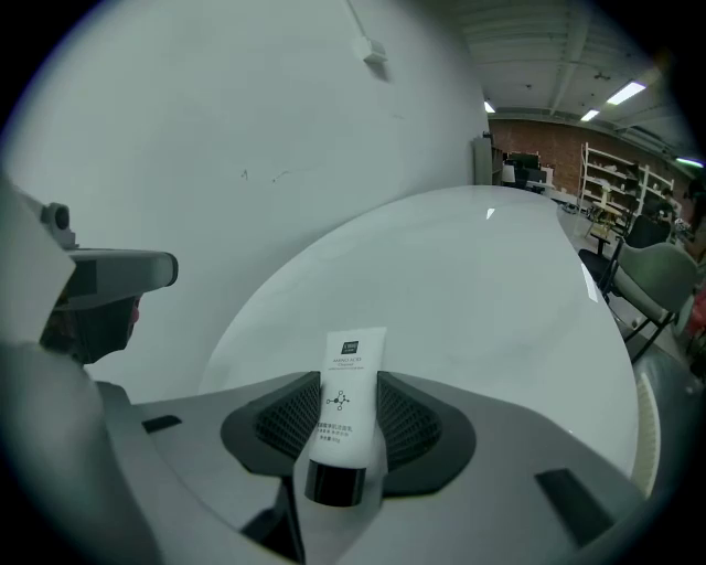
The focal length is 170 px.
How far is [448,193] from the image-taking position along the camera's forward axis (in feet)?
1.81

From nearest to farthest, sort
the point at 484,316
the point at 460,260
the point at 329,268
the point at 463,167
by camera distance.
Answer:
1. the point at 484,316
2. the point at 460,260
3. the point at 329,268
4. the point at 463,167

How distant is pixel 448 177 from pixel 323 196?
0.84 meters

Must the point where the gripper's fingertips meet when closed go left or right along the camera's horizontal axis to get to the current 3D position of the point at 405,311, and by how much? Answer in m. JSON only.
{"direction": "right", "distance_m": 0.069}

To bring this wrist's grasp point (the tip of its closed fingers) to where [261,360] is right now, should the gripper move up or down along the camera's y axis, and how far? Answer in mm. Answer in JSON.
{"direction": "down", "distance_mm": 29}

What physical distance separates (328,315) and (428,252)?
0.626ft

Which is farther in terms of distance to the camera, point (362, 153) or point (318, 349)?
point (362, 153)

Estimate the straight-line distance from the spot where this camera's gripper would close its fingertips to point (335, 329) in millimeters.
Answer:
83

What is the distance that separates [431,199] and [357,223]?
30.4 cm

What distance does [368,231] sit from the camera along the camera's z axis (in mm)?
395

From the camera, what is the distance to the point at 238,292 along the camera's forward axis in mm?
370

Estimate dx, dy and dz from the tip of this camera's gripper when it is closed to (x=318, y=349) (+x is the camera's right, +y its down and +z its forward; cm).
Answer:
(-2.7, 0.9, 6.7)

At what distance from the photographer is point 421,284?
0.679 feet

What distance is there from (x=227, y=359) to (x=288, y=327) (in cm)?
10.0

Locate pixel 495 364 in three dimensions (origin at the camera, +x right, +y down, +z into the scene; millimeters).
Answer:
(123, 61, 108)

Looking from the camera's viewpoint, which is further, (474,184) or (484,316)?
(474,184)

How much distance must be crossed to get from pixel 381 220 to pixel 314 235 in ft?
0.62

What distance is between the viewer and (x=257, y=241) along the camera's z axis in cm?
36.0

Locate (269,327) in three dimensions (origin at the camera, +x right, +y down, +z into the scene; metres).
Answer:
(-0.112, 0.050, 0.221)

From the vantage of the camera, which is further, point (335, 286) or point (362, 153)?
point (362, 153)

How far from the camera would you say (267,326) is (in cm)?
22.3

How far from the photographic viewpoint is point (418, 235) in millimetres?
314

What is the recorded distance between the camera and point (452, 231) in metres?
0.30

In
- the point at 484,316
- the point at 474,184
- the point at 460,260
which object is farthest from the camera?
the point at 474,184

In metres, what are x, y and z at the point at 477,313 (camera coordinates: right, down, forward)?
(0.133, 0.023, 0.150)

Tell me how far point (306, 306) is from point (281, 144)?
0.39 m

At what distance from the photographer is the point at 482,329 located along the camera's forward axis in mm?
136
